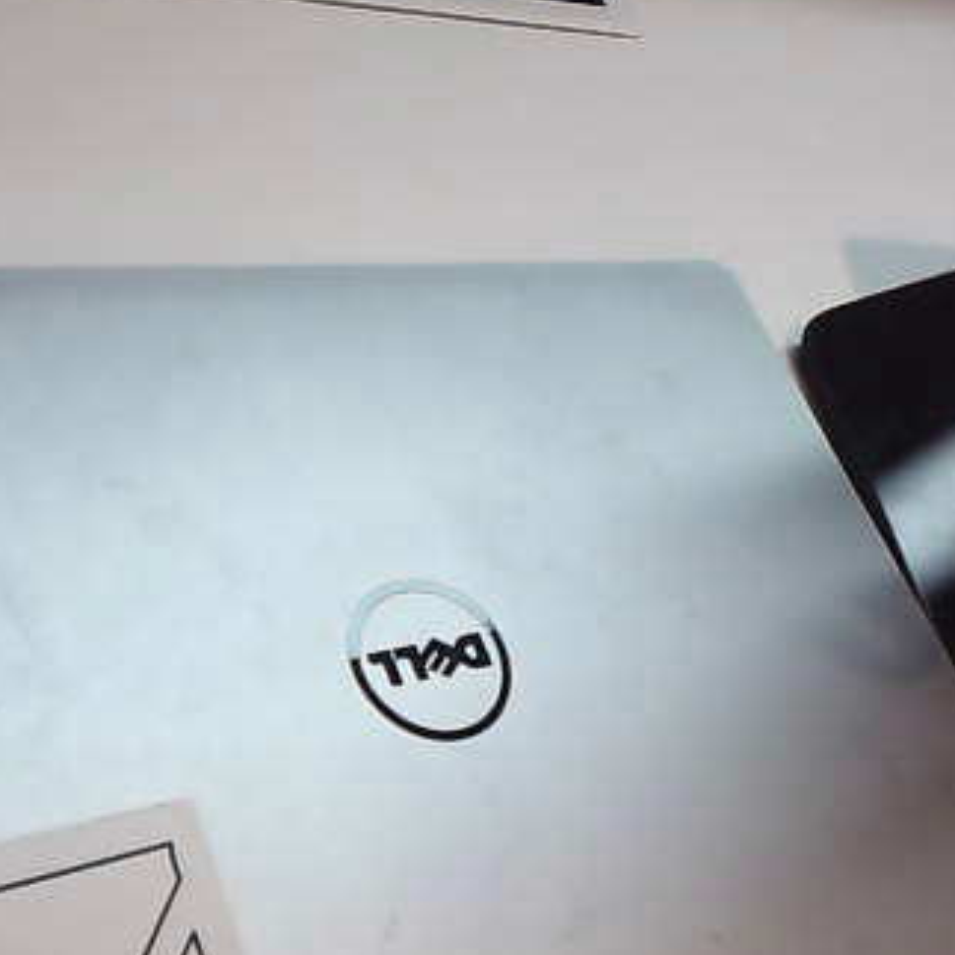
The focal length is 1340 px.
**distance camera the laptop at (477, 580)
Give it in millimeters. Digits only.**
321

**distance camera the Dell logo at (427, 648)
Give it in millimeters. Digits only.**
305

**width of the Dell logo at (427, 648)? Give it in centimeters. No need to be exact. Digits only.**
4

